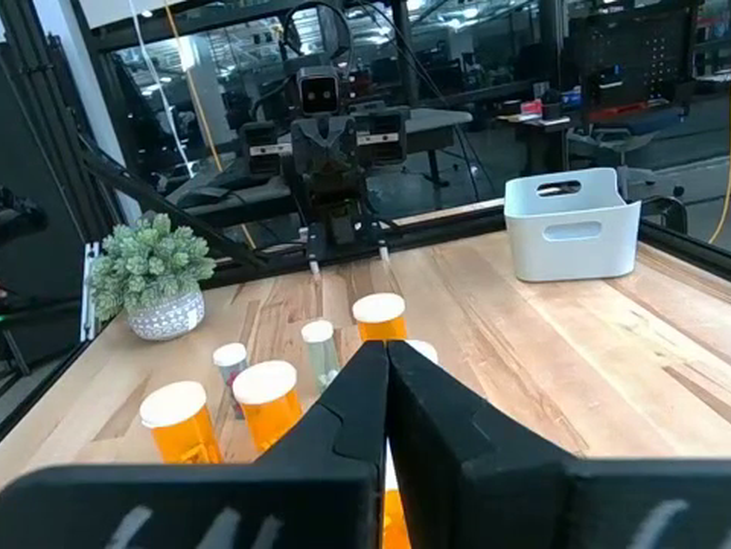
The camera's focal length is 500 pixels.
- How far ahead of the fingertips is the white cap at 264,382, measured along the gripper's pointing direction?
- That'd be 8.2 in.
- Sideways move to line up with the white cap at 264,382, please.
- It's 2.7 in left.
